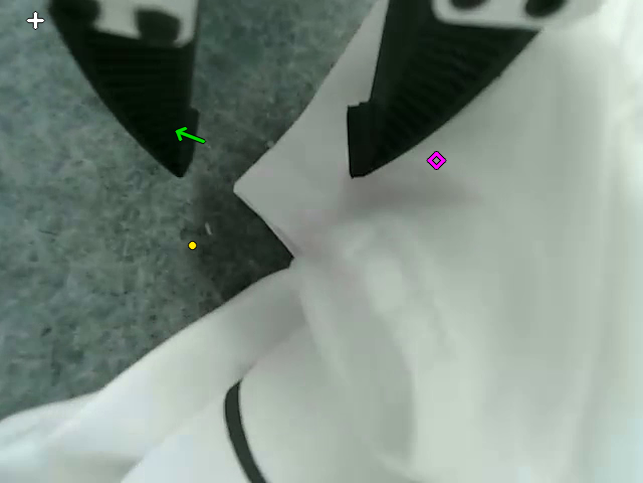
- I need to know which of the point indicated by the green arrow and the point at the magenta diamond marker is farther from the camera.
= point at the magenta diamond marker
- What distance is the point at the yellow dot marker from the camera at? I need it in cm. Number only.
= 13.0
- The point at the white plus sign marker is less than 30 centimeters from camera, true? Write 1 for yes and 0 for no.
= 1
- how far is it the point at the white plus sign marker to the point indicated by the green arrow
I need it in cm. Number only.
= 7.2
